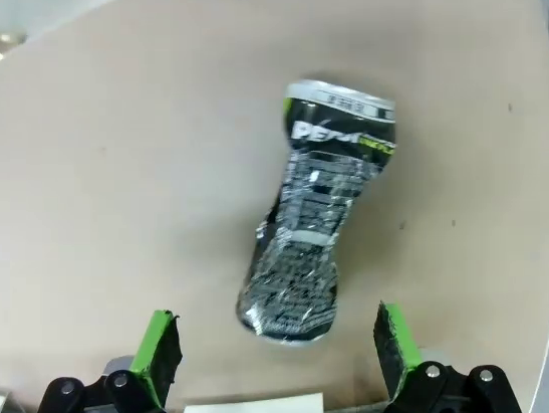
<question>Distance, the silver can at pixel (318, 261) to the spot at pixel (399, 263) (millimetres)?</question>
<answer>72 mm.</answer>
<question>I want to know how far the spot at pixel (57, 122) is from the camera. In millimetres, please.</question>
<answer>220 mm.</answer>
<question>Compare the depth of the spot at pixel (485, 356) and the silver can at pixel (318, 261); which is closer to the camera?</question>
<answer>The silver can at pixel (318, 261).</answer>
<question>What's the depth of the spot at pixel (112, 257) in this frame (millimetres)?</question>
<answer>238 mm.</answer>
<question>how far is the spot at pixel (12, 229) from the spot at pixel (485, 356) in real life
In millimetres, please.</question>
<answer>388 mm.</answer>
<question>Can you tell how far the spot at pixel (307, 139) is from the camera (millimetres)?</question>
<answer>157 mm.</answer>
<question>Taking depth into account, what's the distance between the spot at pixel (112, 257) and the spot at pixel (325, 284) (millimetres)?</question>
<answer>151 mm.</answer>
